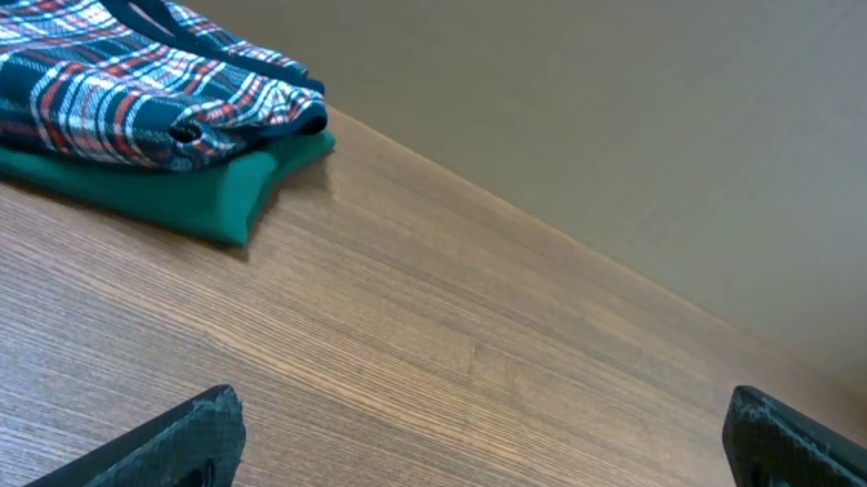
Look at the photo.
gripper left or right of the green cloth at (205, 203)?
Right.
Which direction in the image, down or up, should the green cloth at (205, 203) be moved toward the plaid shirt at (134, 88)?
Up.
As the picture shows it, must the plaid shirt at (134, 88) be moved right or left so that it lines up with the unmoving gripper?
Right.
